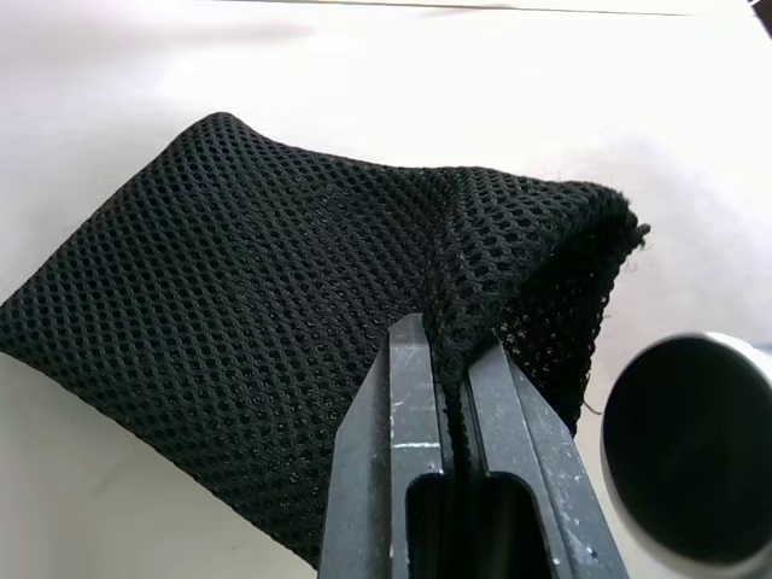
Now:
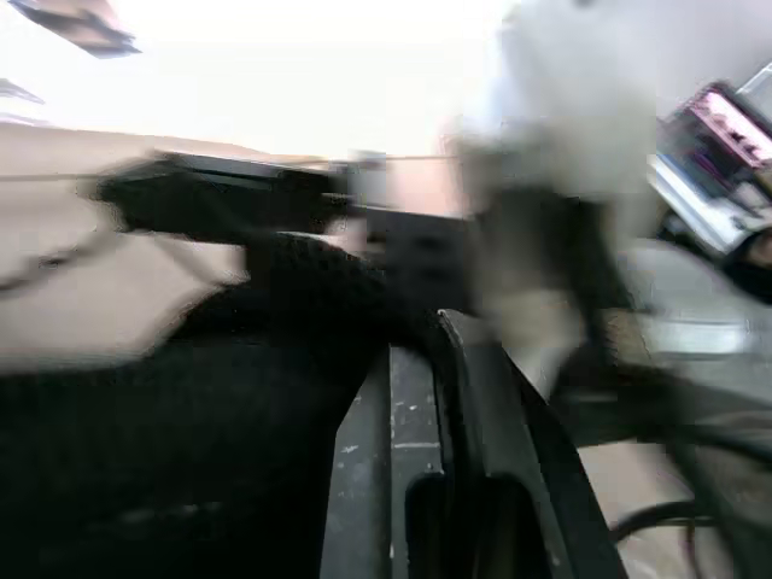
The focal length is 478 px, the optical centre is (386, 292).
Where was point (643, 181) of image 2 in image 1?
out of view
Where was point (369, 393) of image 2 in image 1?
on the gripper
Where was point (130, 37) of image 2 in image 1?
out of view
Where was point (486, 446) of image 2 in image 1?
on the gripper
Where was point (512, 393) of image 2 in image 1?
on the gripper
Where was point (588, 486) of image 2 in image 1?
on the gripper
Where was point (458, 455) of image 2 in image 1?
on the gripper
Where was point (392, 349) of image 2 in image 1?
on the gripper
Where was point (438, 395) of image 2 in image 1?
on the gripper
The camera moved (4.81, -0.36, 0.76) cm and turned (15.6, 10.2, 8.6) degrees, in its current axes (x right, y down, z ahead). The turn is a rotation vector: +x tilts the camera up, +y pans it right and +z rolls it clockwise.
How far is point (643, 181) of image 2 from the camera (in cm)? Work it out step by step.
In image 1: out of view, so can't triangulate
Estimated depth ~ 9.5 cm
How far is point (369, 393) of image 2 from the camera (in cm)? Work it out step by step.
In image 1: it moves with the camera, so can't triangulate
Estimated depth ~ 6.7 cm
